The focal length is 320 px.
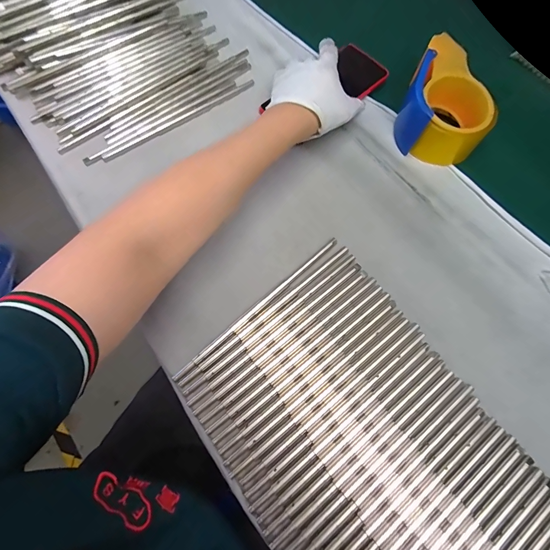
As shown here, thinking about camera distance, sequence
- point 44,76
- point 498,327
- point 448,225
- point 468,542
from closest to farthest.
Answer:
point 468,542 → point 498,327 → point 448,225 → point 44,76

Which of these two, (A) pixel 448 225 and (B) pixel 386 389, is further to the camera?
(A) pixel 448 225

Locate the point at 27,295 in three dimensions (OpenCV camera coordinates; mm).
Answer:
(-153, 13, 200)

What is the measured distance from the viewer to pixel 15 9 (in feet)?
1.40

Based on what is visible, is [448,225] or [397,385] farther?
[448,225]

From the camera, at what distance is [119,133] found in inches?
15.83

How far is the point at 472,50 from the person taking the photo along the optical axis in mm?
870

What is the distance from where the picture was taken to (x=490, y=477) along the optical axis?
0.902ft

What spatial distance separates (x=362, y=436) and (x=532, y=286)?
23.0 cm

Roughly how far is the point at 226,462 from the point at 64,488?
129 mm

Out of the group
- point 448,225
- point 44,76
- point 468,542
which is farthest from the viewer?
point 44,76

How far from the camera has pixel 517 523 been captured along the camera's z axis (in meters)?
0.26

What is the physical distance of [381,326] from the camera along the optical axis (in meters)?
0.32

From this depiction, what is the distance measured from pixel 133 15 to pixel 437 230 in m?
0.49

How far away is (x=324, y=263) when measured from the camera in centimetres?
34.4

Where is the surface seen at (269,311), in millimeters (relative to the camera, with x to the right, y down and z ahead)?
(-5, 36, 325)

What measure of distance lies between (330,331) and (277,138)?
195mm

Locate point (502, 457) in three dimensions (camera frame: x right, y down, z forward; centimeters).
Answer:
(19.6, 15.7, 27.9)

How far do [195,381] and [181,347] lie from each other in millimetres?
35

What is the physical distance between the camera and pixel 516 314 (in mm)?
321

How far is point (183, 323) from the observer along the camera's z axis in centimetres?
31.7

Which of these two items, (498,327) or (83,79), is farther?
(83,79)

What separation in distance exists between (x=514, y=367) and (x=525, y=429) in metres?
0.05
